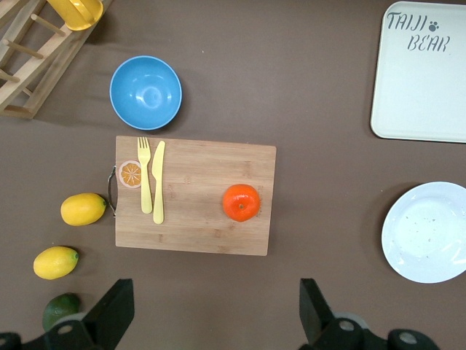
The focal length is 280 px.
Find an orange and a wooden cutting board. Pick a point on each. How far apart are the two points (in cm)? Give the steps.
Orange: at (242, 200), depth ≈ 53.5 cm
Wooden cutting board: at (199, 168), depth ≈ 58.2 cm
Gap across the image ≈ 10.6 cm
Depth gap = 58.2 - 53.5 = 4.7 cm
Straight-line distance = √(gap across the image² + depth gap²) = √(10.6² + 4.7²) = 11.6 cm
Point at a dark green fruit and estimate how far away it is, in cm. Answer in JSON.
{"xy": [63, 305], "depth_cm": 58.1}
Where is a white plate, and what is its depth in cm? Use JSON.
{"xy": [424, 225], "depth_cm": 61.6}
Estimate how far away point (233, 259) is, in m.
0.62
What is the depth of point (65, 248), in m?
0.59
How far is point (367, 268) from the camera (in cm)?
63.0
